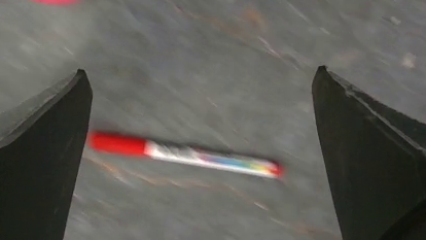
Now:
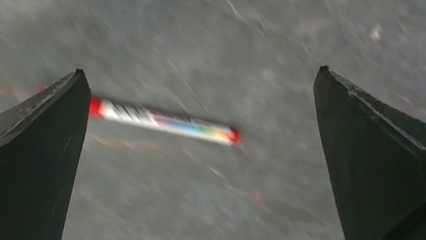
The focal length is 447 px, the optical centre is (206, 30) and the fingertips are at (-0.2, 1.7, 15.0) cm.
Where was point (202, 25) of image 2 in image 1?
[239, 63]
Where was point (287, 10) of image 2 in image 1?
[320, 45]
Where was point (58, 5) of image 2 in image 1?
[104, 54]
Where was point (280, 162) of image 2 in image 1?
[323, 192]
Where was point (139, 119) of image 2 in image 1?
[183, 157]
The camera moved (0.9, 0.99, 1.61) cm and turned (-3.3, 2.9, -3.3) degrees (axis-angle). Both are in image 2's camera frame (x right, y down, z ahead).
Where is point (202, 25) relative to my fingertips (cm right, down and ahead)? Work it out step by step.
Same point in image 1: (239, 63)
Lens distortion: small
Without the rotation = (239, 63) rotated by (3.3, -2.9, 3.3) degrees = (215, 38)
Disparity in x = 215 - 202 = 13 px
Pixels from centre = 215 - 206 = 9 px
Depth = (focal length * move right - pixels from centre * move ahead) / disparity = (447 * 0.9 - 9 * 1.61) / 13 = (402.3 - 14.49) / 13 = 387.81 / 13 = 29.8 cm
Right of the camera = (x - centre x) * depth / focal length = (202 - 206) * 29.8 / 447 = -0.3 cm
Down from the camera = (y - centre y) * depth / focal length = (25 - 30) * 29.8 / 447 = -0.3 cm
Offset = (right, down, depth) - fingertips = (-0.3, -0.3, 29.8) - (-0.2, 1.7, 15.0) = (-0.1, -2.0, 14.8) cm
Is that point where the fingertips would close? no
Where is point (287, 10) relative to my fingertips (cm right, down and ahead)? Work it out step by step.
Same point in image 1: (320, 45)
Lens distortion: small
Without the rotation = (320, 45) rotated by (3.3, -2.9, 3.3) degrees = (296, 25)
Disparity in y = 25 - 10 = 15 px
Pixels from centre = 25 - 30 = -5 px
Depth = (focal length * move down - pixels from centre * move ahead) / disparity = (447 * 0.99 - (-5) * 1.61) / 15 = (442.53 - (-8.05)) / 15 = 450.58 / 15 = 30.0 cm
Right of the camera = (x - centre x) * depth / focal length = (287 - 206) * 30.0 / 447 = 5.4 cm
Down from the camera = (y - centre y) * depth / focal length = (10 - 30) * 30.0 / 447 = -1.3 cm
Offset = (right, down, depth) - fingertips = (5.4, -1.3, 30.0) - (-0.2, 1.7, 15.0) = (5.6, -3.0, 15.0) cm
Is that point where the fingertips would close? no
